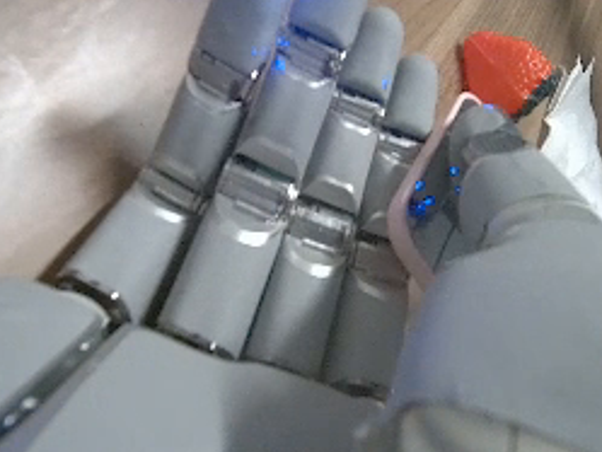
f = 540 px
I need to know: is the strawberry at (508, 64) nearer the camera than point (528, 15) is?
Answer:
yes
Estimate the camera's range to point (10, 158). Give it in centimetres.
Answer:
12.1
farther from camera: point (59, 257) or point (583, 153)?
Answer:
point (583, 153)
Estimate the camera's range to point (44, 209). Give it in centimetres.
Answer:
12.4
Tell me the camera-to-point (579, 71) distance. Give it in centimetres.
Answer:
41.0
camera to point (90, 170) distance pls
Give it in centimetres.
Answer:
13.4
